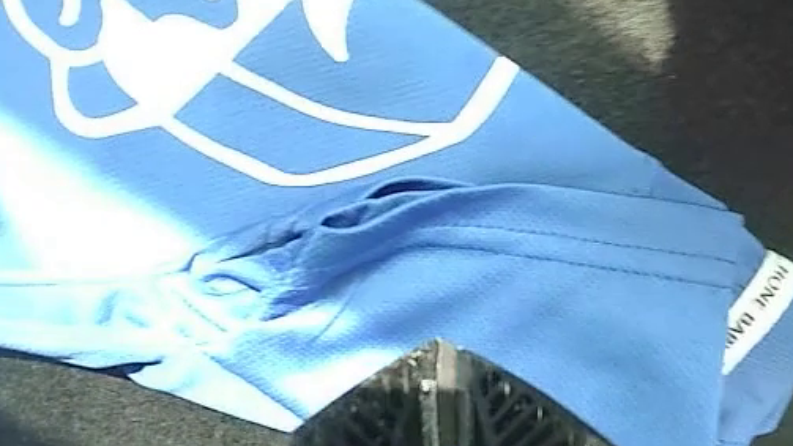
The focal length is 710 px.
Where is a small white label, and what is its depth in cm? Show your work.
Position in the image: (765, 311)
Opposite edges: (723, 364), (789, 260)
Size in the image = √((789 − 723)² + (364 − 260)²) = 123 px
Real size ≈ 3.2 cm
Distance = focal length × real size / size in the image = 710 × 3.2 / 123 = 18.5 cm
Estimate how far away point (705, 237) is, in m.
0.190
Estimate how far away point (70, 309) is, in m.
0.199
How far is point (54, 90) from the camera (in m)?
0.191
